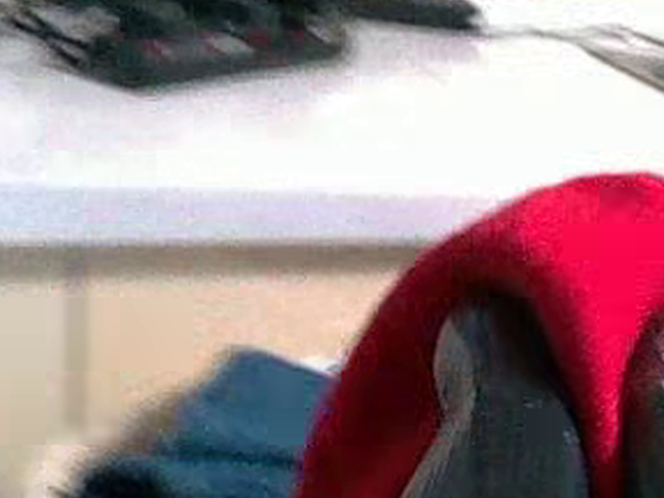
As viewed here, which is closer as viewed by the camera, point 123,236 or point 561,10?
point 123,236

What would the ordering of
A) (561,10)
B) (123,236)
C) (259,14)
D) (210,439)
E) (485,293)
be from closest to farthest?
(485,293), (210,439), (123,236), (259,14), (561,10)

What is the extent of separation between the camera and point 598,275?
0.250 ft

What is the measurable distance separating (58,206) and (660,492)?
1.475 feet

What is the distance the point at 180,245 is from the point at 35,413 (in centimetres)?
12.1

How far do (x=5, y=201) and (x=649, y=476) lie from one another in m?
0.448

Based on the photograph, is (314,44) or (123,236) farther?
(314,44)

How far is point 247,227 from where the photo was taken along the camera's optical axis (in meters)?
0.525

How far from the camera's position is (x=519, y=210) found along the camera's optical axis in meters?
0.090

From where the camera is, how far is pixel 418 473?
0.068 metres

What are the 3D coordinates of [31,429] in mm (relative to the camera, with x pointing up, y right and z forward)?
(-98, -159, 541)

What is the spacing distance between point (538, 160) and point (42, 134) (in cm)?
31.1

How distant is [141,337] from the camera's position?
54.5 cm

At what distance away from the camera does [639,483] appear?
0.066 metres

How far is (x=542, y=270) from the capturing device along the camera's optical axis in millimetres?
77

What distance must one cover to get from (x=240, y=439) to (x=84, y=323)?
0.161 m

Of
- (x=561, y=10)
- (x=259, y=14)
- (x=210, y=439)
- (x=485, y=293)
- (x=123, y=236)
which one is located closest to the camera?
(x=485, y=293)

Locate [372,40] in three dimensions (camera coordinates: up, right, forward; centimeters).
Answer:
(18.2, 3.7, 82.9)

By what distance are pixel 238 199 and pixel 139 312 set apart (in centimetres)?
8.5

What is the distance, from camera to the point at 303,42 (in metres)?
0.750

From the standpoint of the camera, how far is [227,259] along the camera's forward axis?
53.5 cm

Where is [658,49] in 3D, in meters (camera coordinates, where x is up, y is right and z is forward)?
(0.228, 0.370, 1.028)
